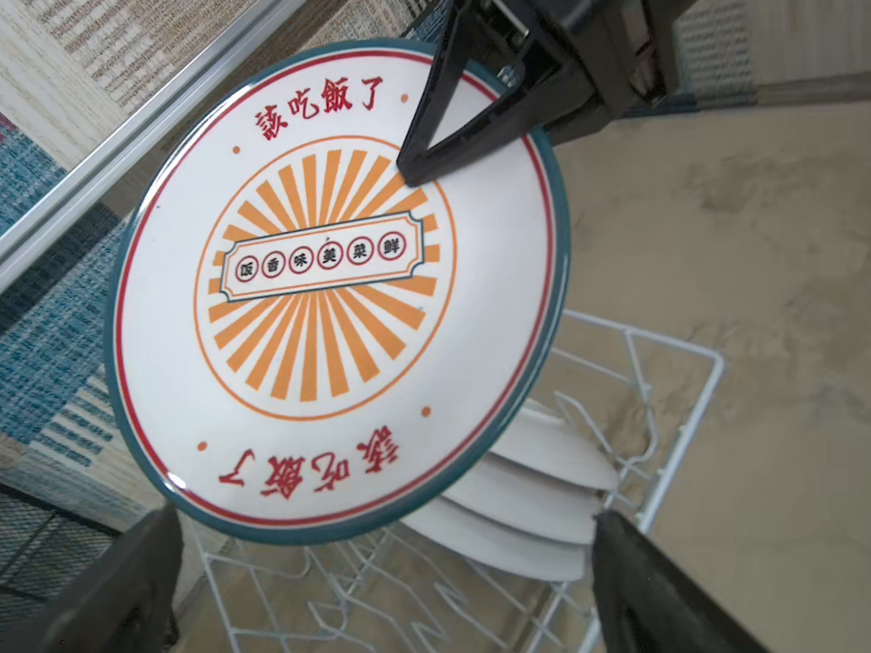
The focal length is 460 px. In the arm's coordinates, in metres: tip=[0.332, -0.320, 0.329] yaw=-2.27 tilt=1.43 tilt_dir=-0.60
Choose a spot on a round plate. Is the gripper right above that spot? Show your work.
Round plate: at (333, 318)
Going straight down, the gripper lands: below the image
Error right in the image ≈ -0.029 m
Error up in the image ≈ 0.096 m
Image right, in the arm's axes = (cos(yaw), sin(yaw)) = (cos(-2.27), sin(-2.27)) = (-0.644, -0.765)
Image up, in the arm's axes = (-sin(yaw), cos(yaw)) = (0.765, -0.644)
Move = error right × image right + error up × image up = -0.029 × (-0.644, -0.765) + 0.096 × (0.765, -0.644) = (0.092, -0.040) m
Goal = tip + move = (0.332, -0.320) + (0.092, -0.040) = (0.424, -0.360) m
Distance to move = √(0.092² + (-0.040)²) = 0.100 m
Lined up (within 0.02 m)? 0.100 ≥ 0.02, so no
